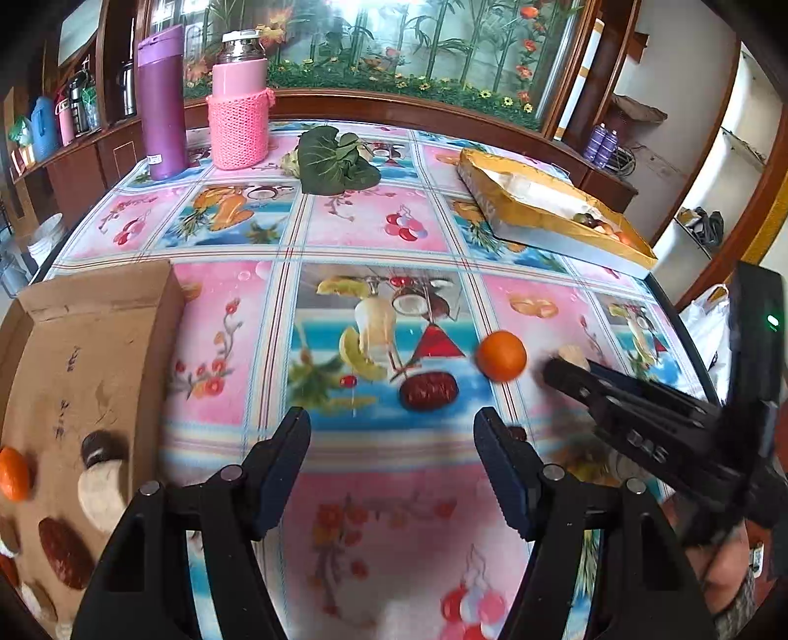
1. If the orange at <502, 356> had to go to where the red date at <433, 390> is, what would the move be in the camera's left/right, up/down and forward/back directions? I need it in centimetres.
left by 4.2 centimetres, down by 1.6 centimetres, back by 1.2 centimetres
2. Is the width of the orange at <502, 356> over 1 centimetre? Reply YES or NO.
YES
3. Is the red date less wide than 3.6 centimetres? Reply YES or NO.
YES
